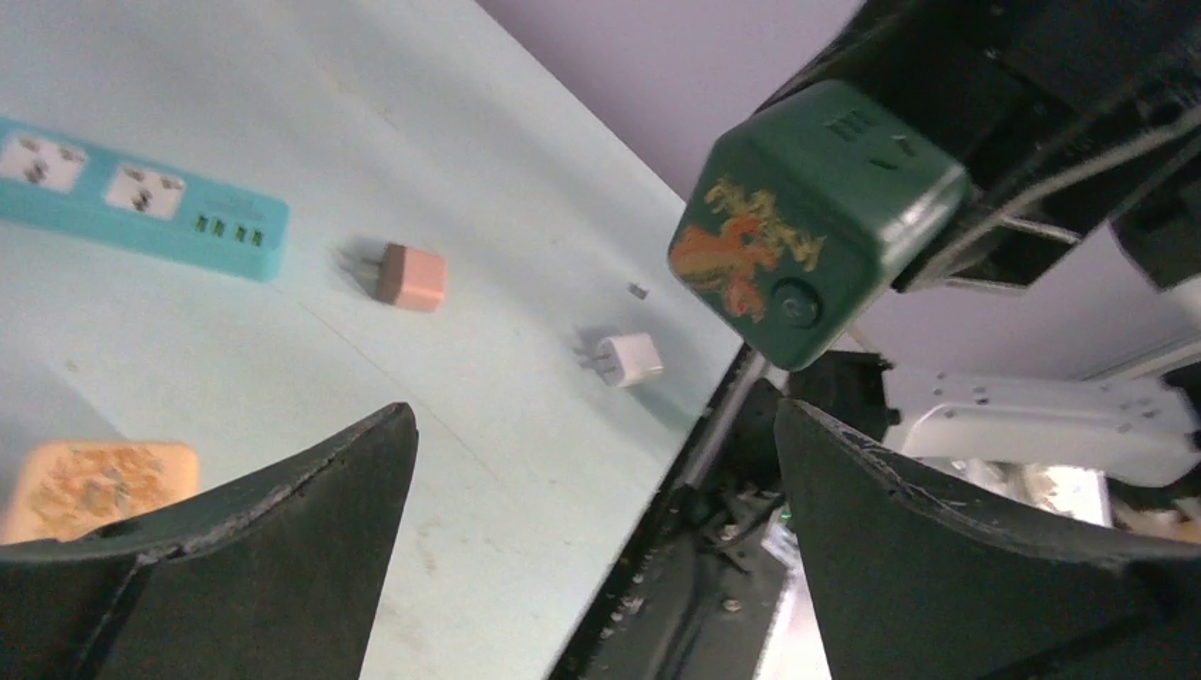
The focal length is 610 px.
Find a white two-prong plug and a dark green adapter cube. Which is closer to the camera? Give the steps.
White two-prong plug: pixel (628, 360), depth ≈ 51.5 cm
Dark green adapter cube: pixel (827, 194), depth ≈ 14.6 cm
Depths: 14.6 < 51.5
Closer: dark green adapter cube
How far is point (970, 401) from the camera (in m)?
0.43
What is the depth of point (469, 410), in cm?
44.3
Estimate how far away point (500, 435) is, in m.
0.45
